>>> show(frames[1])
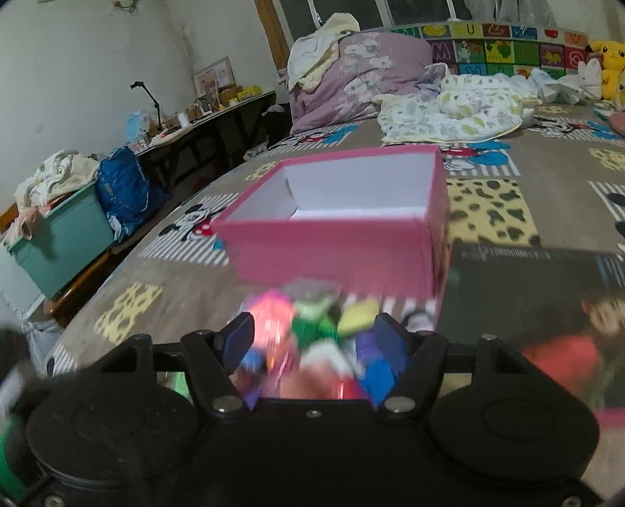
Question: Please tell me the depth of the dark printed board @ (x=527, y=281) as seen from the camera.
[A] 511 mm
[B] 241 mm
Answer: B

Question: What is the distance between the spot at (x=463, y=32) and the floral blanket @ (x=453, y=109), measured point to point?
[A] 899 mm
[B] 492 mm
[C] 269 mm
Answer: A

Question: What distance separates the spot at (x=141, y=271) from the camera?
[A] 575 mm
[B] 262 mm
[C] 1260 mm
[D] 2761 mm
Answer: A

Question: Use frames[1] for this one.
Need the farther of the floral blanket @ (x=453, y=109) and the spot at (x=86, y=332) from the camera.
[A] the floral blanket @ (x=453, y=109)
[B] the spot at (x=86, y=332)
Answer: A

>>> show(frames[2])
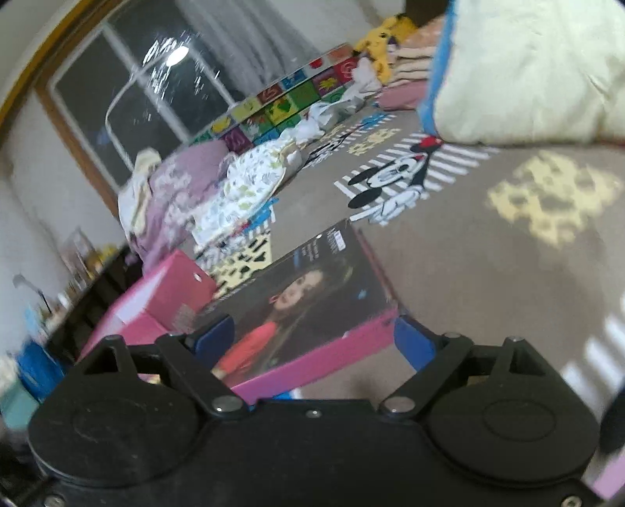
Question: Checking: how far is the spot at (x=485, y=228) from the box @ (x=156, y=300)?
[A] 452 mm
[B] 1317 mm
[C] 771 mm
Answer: A

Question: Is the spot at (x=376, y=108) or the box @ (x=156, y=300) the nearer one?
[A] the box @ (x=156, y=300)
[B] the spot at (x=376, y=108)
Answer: A

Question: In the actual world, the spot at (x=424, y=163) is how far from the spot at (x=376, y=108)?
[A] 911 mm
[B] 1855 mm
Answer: A

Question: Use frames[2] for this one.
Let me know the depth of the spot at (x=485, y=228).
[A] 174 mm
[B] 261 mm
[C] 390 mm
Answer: B

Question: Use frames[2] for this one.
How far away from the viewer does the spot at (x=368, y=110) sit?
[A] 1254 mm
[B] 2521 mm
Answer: A

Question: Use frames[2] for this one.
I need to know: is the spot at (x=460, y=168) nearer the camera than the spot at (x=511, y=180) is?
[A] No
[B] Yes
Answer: A

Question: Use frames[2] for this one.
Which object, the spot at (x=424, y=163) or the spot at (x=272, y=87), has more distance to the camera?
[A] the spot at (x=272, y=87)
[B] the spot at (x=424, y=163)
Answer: A

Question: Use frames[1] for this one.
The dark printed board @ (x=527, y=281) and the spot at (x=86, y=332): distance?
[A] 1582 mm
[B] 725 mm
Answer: B

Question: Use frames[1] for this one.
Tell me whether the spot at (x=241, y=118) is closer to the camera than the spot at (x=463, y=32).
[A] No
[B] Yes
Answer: A

